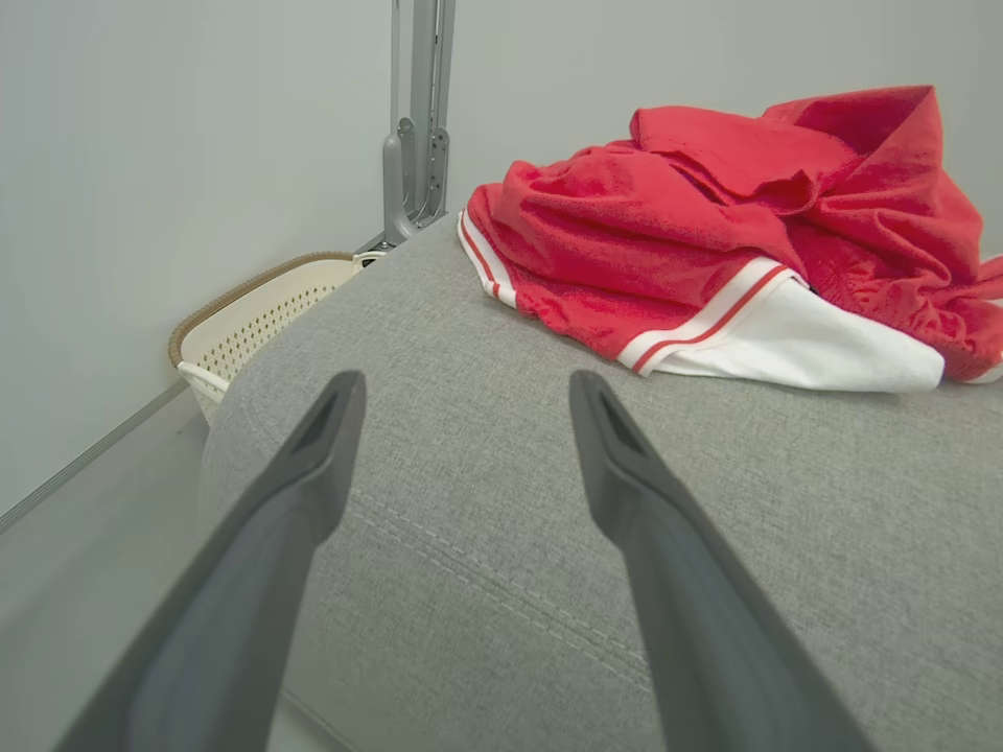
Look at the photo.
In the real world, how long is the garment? 261 mm
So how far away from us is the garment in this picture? 234 mm
